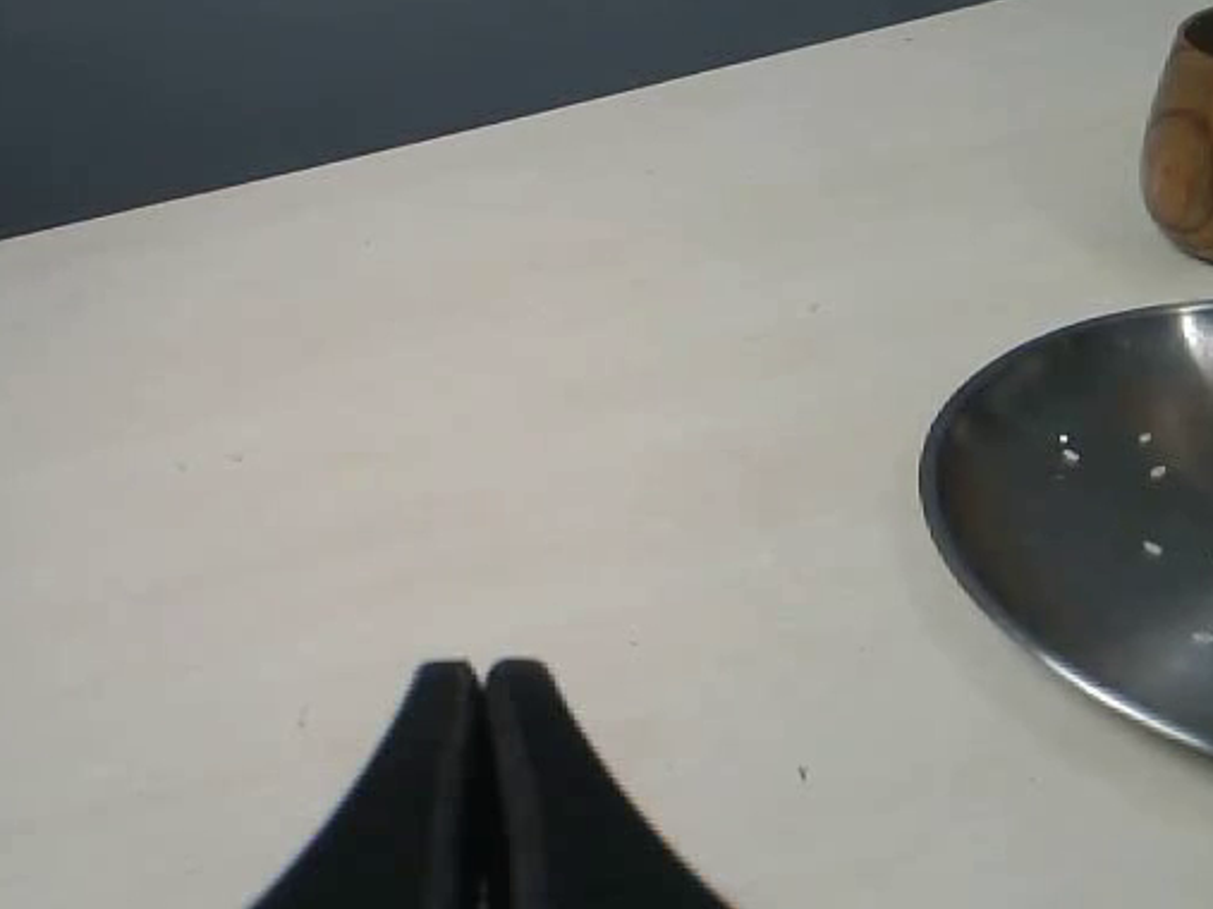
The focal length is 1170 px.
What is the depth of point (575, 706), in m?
0.32
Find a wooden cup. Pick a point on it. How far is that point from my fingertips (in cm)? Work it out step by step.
Where the fingertips would meet: pixel (484, 751), depth ≈ 12.0 cm
Wooden cup: pixel (1192, 130), depth ≈ 40.2 cm
Forward = object depth − fingertip depth = 40.2 − 12.0 = 28.2 cm
Right of the fingertips ≈ 24.3 cm
Down from the fingertips ≈ -13.6 cm
Distance = √(forward² + right² + down²) = √(28.2² + 24.3² + (-13.6)²) = 39.6 cm
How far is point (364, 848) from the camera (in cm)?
8.1
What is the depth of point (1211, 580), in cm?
31.5
